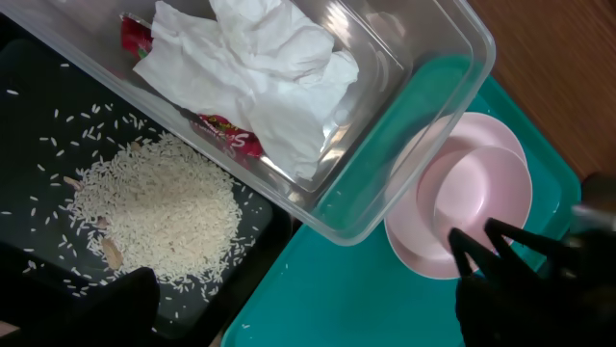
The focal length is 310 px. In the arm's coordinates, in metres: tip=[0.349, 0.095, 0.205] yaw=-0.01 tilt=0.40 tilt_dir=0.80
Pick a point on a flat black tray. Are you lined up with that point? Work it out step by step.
Flat black tray: pixel (38, 106)
Going straight down, the gripper lands at: (257, 194)
Gap right in the picture: about -0.157 m
Gap up in the picture: about 0.057 m
Picture right, in the arm's axes = (cos(yaw), sin(yaw)) = (cos(-0.01), sin(-0.01)) = (1.000, -0.010)
Picture up, in the arm's axes = (-sin(yaw), cos(yaw)) = (0.010, 1.000)
Move = gap right * picture right + gap up * picture up = -0.157 * (1.000, -0.010) + 0.057 * (0.010, 1.000) = (-0.156, 0.059) m
Goal = tip + move = (0.349, 0.095) + (-0.156, 0.059) = (0.193, 0.154) m
Length of the move = sqrt((-0.156)^2 + 0.059^2) = 0.167 m
Lined up (within 0.02 m)? 0.167 >= 0.02, so no
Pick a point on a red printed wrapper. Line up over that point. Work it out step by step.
Red printed wrapper: pixel (231, 135)
Going straight down, the gripper lands at: (257, 194)
Gap right in the picture: about -0.013 m
Gap up in the picture: about 0.037 m
Picture right, in the arm's axes = (cos(yaw), sin(yaw)) = (cos(-0.01), sin(-0.01)) = (1.000, -0.010)
Picture up, in the arm's axes = (-sin(yaw), cos(yaw)) = (0.010, 1.000)
Move = gap right * picture right + gap up * picture up = -0.013 * (1.000, -0.010) + 0.037 * (0.010, 1.000) = (-0.013, 0.037) m
Goal = tip + move = (0.349, 0.095) + (-0.013, 0.037) = (0.336, 0.132) m
Length of the move = sqrt((-0.013)^2 + 0.037^2) = 0.039 m
Lined up before the move (within 0.02 m)? 0.039 >= 0.02, so no
